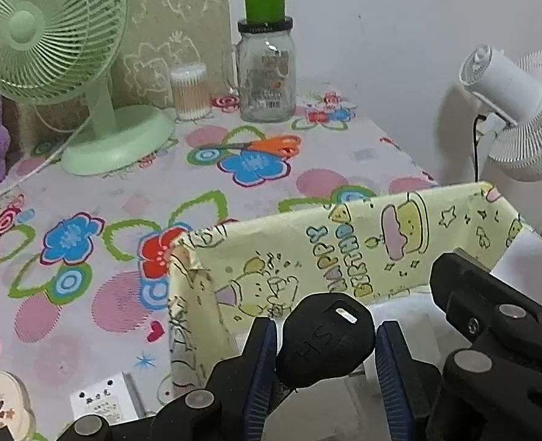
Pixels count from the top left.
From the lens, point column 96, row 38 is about 32 centimeters away.
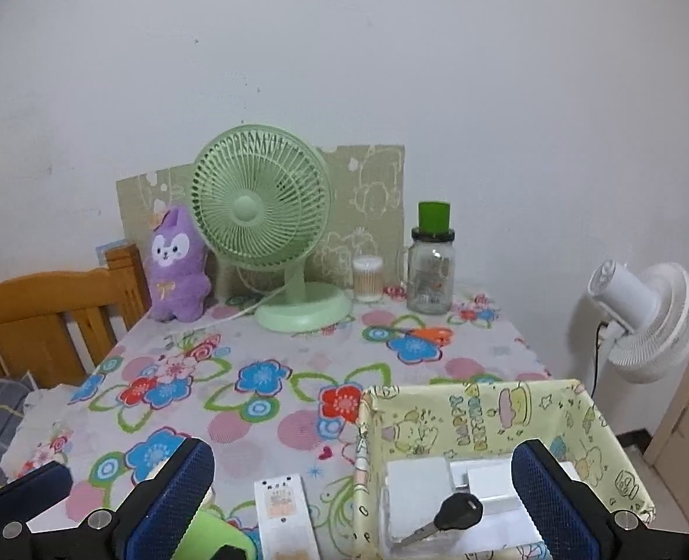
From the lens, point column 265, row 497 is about 26 centimeters away.
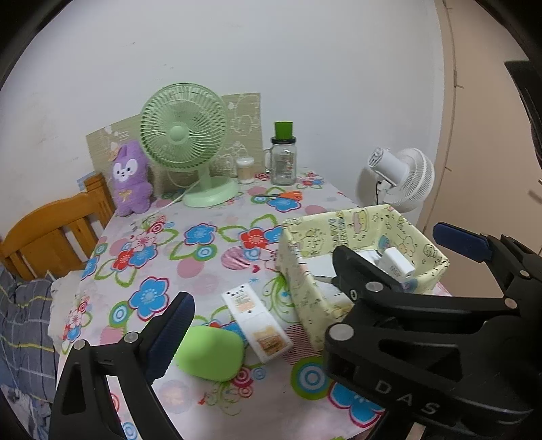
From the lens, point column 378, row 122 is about 73 centimeters away.
